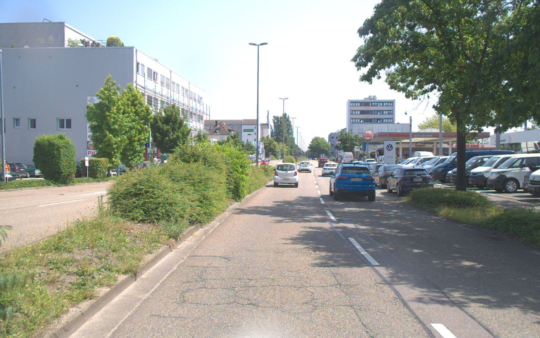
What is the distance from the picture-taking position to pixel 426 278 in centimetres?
681

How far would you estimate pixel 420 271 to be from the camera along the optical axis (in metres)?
7.26

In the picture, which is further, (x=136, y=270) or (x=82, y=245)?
(x=82, y=245)

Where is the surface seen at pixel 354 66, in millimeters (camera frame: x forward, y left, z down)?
(20248, -3631, -4174)

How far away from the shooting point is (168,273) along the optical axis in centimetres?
677

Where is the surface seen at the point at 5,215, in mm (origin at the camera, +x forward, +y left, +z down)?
(12800, 7054, 1181)

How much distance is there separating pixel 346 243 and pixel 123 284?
5.28 metres

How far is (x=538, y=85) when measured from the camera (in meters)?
11.6

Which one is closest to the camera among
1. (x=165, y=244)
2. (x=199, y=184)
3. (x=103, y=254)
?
(x=103, y=254)

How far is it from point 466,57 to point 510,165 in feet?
37.2

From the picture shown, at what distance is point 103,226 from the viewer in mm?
8012

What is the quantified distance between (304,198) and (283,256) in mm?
13958

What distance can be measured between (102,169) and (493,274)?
3192 centimetres

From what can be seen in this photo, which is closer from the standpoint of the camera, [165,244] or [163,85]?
[165,244]

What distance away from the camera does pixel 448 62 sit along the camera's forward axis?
16370 mm

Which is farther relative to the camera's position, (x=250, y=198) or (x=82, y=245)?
(x=250, y=198)

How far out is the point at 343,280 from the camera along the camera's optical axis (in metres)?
6.58

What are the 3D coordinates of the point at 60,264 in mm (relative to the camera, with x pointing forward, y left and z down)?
(5736, 2501, 1092)

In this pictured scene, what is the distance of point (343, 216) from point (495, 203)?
8065 millimetres

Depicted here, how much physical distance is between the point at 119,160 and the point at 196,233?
2900 centimetres

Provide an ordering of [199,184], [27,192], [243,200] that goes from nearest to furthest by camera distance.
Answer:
[199,184] < [243,200] < [27,192]

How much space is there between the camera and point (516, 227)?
35.3 ft

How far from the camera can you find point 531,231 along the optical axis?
10103 millimetres
